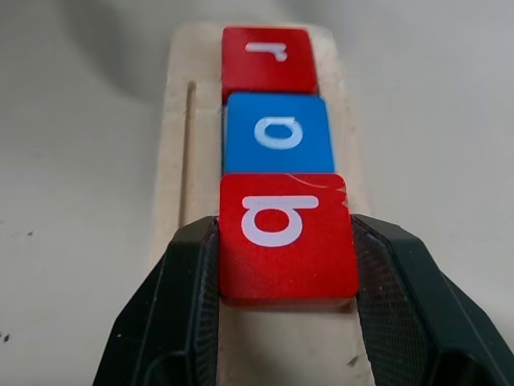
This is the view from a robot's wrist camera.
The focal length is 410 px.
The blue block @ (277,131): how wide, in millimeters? 28 millimeters
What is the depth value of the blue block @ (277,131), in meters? 0.114 meters
